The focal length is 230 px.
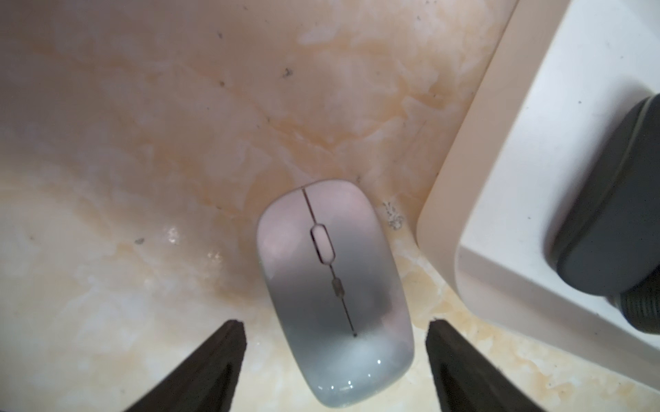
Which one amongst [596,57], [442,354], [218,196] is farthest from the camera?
[596,57]

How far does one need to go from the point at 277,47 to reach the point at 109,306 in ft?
0.431

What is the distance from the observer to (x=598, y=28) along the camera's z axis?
0.131m

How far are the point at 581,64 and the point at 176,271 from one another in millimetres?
239

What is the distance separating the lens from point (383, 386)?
0.309ft

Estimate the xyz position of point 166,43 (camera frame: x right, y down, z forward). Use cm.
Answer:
(-6.8, -6.2, 9.5)

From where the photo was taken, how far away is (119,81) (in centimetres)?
9.3

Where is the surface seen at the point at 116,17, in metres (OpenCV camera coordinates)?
(-0.085, -0.068, 0.090)

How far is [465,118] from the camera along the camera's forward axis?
12.3 cm

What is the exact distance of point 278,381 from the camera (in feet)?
0.401

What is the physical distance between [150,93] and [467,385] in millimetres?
152

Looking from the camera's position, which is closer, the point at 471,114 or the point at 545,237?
the point at 471,114

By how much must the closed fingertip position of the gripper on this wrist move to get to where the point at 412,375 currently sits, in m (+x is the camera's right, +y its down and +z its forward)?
(0.048, 0.046, 0.043)

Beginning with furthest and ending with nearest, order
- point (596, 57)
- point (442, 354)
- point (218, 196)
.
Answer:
point (596, 57), point (218, 196), point (442, 354)

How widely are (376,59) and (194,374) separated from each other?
0.445 feet

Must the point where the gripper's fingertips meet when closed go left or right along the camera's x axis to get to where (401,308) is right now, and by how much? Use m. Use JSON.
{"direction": "right", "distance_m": 0.028}

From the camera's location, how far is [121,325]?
0.343 feet

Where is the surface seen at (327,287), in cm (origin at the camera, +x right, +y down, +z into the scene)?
(-0.2, 3.0, 8.8)

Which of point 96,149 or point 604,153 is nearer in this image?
point 96,149

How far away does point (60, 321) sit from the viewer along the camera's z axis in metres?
0.100

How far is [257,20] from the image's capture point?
10.0cm

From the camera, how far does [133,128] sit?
3.78 inches

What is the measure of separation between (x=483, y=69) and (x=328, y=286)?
5.16 inches

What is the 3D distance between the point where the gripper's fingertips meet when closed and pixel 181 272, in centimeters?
7.3

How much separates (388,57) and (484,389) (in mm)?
125

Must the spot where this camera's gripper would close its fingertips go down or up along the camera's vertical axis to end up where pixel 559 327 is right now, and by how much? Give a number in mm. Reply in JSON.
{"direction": "down", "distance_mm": 24}
